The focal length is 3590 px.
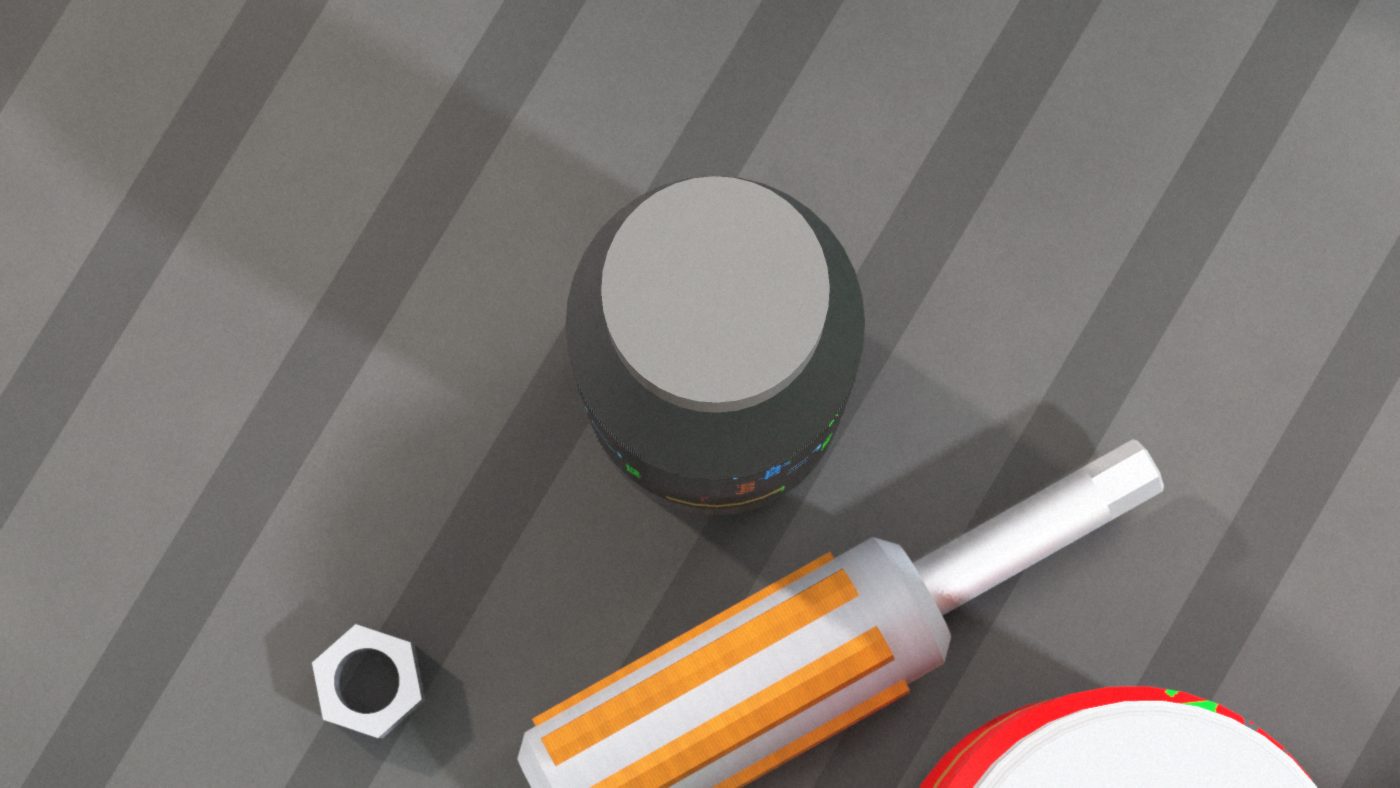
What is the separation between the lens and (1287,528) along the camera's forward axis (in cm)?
58.6

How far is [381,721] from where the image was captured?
57.4 cm

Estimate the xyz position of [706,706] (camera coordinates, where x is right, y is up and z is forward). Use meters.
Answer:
(0.001, -0.049, 0.559)

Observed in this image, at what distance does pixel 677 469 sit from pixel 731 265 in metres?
0.046

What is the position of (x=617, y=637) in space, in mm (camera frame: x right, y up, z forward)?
(-13, -40, 584)

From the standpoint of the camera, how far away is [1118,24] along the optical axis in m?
0.595

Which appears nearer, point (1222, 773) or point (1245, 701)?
point (1222, 773)

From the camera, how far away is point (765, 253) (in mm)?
472

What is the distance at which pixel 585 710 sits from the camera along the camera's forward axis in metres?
0.564

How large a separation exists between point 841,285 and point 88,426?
15.1 cm

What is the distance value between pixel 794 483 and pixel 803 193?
5.0 cm

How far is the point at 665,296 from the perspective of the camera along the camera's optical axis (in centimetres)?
47.2

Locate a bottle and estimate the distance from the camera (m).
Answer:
(715, 342), 0.471 m

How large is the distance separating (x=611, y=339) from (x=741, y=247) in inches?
0.88

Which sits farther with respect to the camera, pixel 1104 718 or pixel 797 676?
pixel 797 676

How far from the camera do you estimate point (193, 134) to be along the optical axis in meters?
0.593

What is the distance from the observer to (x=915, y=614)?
56.1 centimetres
